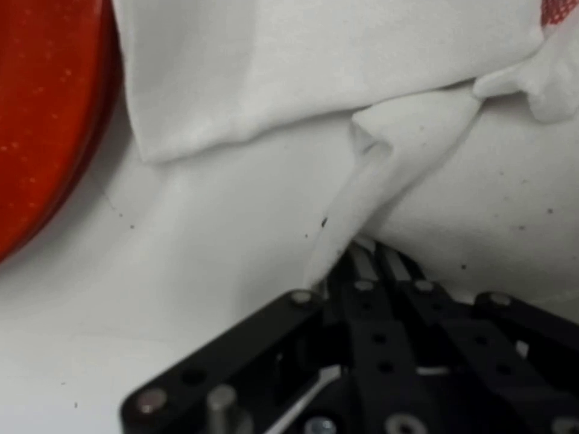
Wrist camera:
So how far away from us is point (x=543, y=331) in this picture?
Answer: 10.9 cm
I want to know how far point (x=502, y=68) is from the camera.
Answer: 14.8 cm
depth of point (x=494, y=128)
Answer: 16.0 cm
